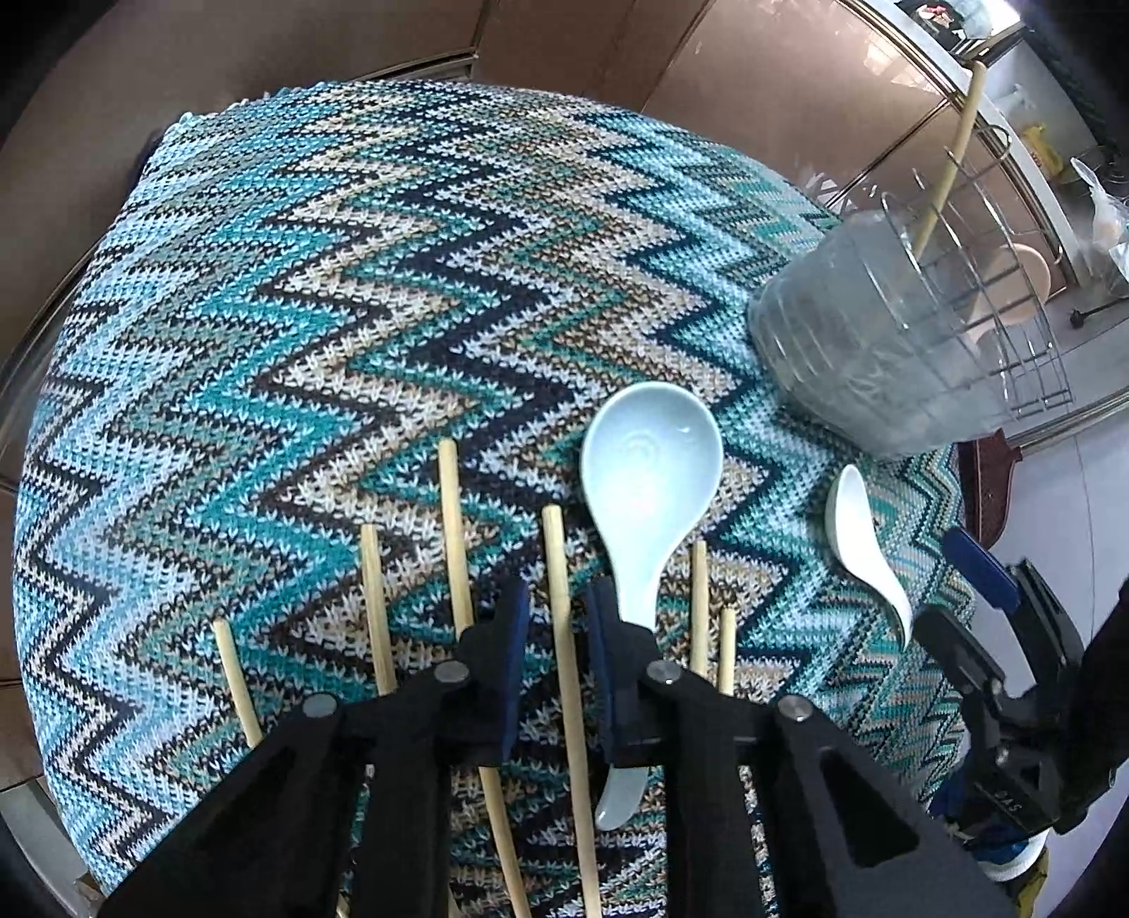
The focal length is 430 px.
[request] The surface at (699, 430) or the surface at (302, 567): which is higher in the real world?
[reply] The surface at (699, 430)
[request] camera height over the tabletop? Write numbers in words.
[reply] Five inches
